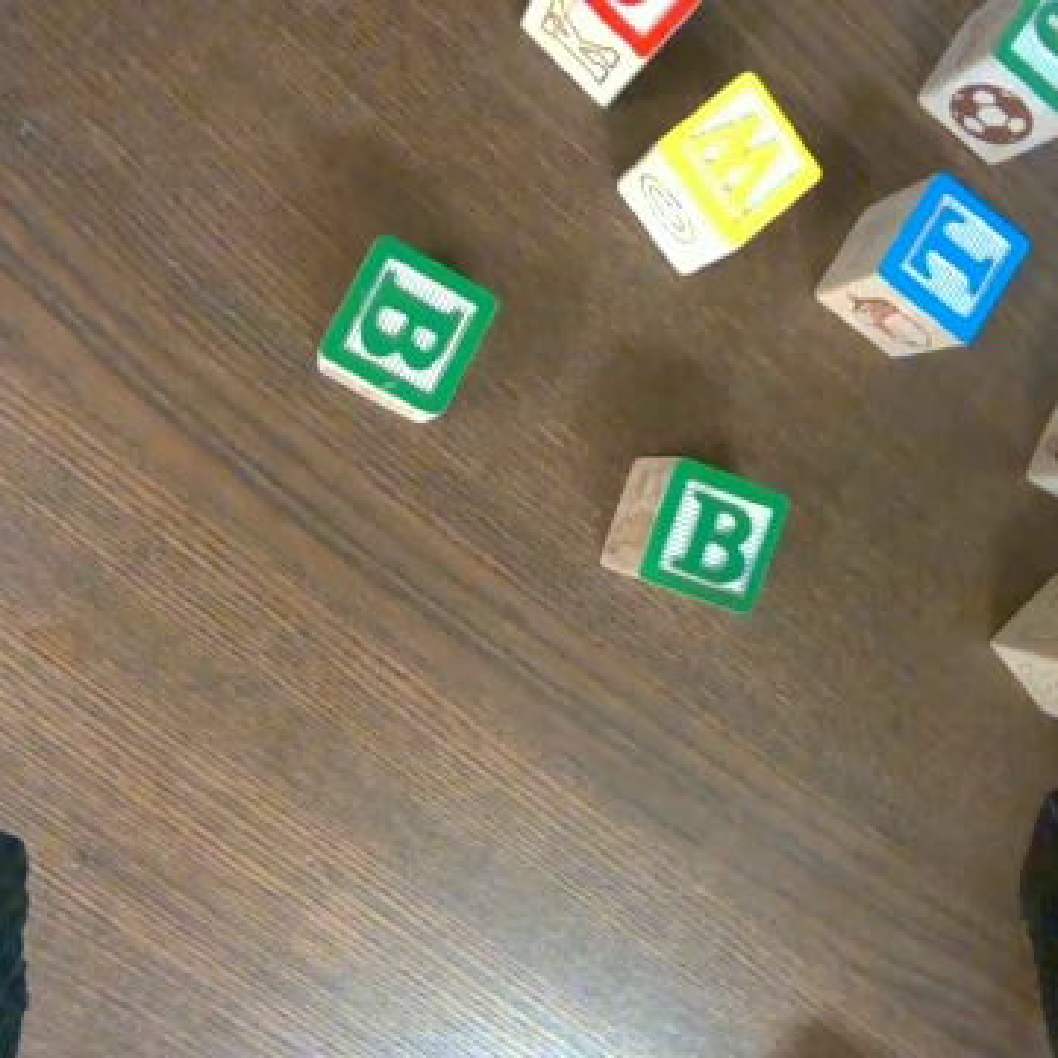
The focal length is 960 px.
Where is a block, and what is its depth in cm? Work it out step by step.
Location: (724, 171)
Endpoints: (651, 234), (786, 124)
Apparent size = √((786 − 651)² + (234 − 124)²) = 174 px
Real size ≈ 3.9 cm
Distance = focal length × real size ÷ apparent size = 960 × 3.9 ÷ 174 = 21.5 cm
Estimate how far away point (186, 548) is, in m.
0.229
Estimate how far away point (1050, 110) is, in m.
0.229
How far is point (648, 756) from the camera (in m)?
0.253
